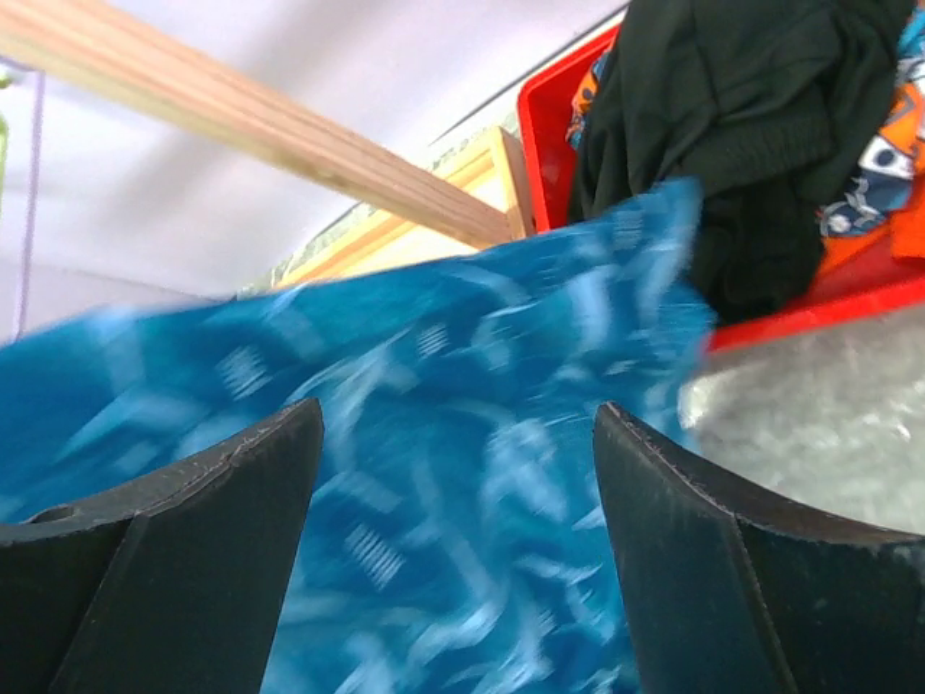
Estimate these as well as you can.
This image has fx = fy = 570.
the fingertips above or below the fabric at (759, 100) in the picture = Below.
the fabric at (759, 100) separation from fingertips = 339 mm.
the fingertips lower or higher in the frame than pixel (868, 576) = Higher.
